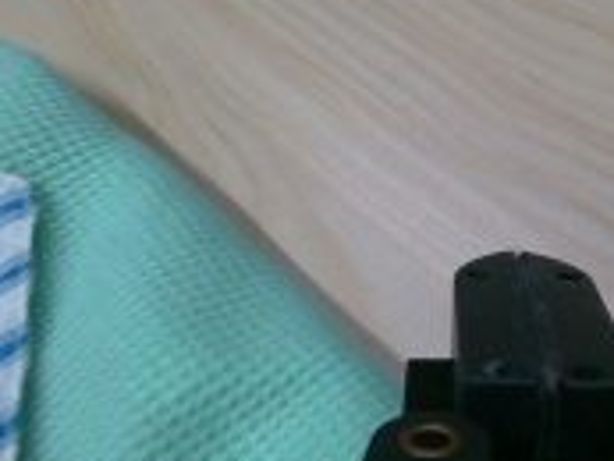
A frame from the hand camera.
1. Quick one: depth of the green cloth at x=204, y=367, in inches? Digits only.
5.9
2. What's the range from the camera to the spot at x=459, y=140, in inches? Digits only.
7.0
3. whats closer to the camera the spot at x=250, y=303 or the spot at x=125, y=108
spot at x=250, y=303
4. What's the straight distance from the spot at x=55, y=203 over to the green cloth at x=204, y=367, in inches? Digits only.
2.4
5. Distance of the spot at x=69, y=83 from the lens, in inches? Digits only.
8.4
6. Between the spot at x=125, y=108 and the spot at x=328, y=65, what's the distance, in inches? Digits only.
2.1
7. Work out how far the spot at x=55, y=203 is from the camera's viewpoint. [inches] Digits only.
7.4
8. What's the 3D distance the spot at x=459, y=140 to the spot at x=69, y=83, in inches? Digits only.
4.1
